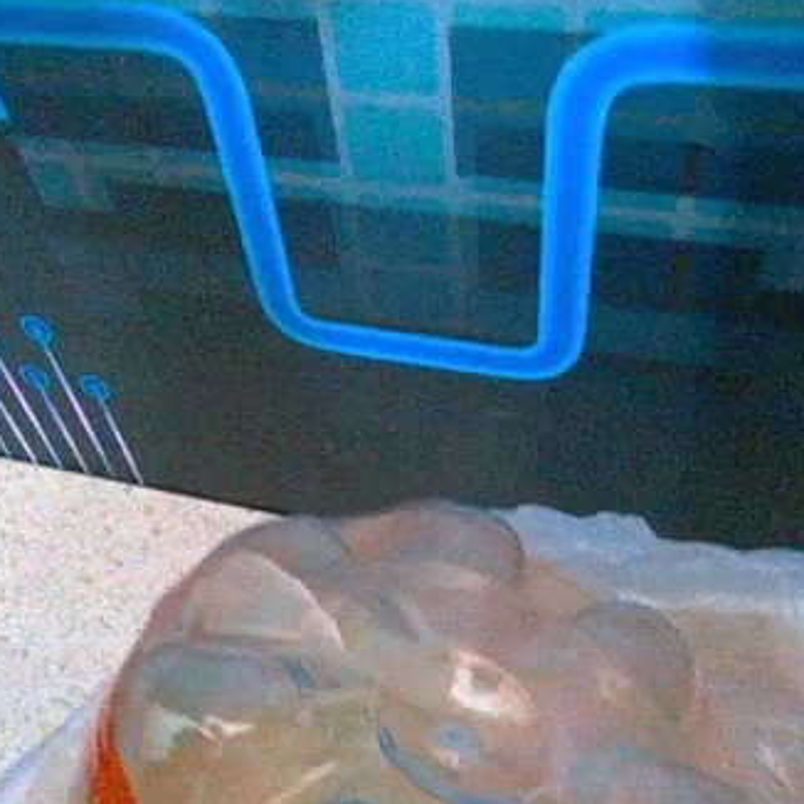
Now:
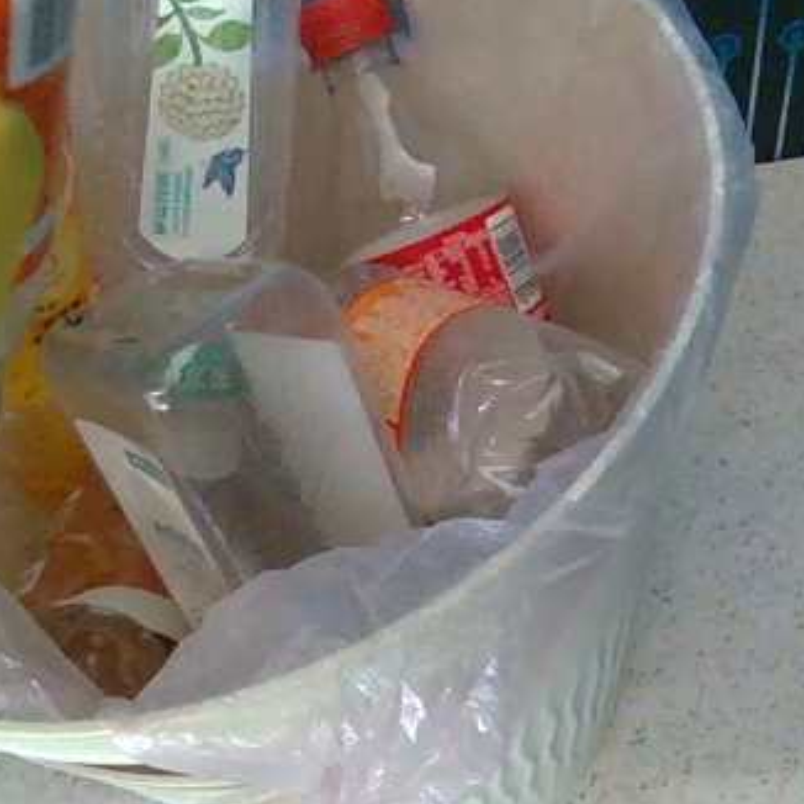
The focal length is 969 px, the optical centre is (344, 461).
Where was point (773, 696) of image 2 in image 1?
out of view
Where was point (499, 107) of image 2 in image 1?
out of view
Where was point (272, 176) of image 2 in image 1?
out of view
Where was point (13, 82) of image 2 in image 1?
moved
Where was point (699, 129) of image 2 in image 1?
out of view
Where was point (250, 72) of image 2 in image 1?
out of view
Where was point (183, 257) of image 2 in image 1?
out of view
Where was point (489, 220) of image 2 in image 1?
out of view
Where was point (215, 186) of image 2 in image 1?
out of view
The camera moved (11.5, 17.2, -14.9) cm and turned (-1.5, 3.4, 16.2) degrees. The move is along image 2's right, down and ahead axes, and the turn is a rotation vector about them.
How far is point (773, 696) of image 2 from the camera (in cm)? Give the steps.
Same point in image 1: out of view, so can't triangulate
Depth by eye: about 42.6 cm
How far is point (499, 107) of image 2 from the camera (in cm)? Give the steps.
Same point in image 1: out of view, so can't triangulate
Depth by eye: about 31.2 cm
